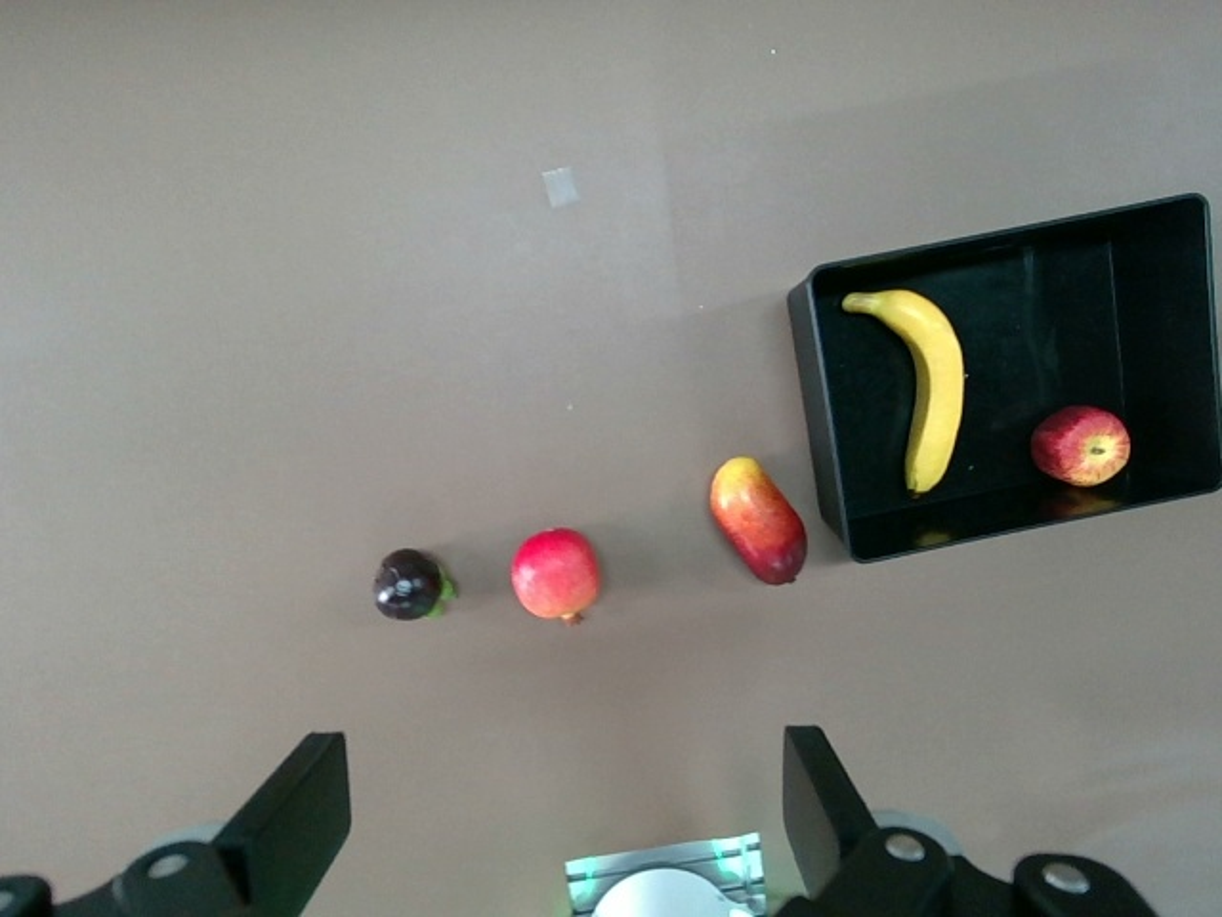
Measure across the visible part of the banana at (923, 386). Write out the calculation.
Physical size ~ 15.7 cm
Edge pixels: (889, 292), (950, 460)
Size in the image = sqrt((950 - 889)**2 + (460 - 292)**2) = 179 px
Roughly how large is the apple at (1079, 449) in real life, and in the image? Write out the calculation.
Physical size ~ 7.1 cm
Edge pixels: (1065, 482), (1098, 407)
Size in the image = sqrt((1098 - 1065)**2 + (482 - 407)**2) = 82 px
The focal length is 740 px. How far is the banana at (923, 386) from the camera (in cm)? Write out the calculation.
Distance from the camera = focal length * physical size / size in the image = 740 * 15.7 / 179 = 64.9 cm
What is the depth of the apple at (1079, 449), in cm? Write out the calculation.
Distance from the camera = focal length * physical size / size in the image = 740 * 7.1 / 82 = 64.1 cm
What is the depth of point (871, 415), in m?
0.682
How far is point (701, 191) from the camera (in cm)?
64.7
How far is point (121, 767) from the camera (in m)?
0.704
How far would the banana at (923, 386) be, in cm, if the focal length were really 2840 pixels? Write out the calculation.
Distance from the camera = focal length * physical size / size in the image = 2840 * 15.7 / 179 = 249.1 cm
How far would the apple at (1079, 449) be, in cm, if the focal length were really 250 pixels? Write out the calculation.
Distance from the camera = focal length * physical size / size in the image = 250 * 7.1 / 82 = 21.6 cm
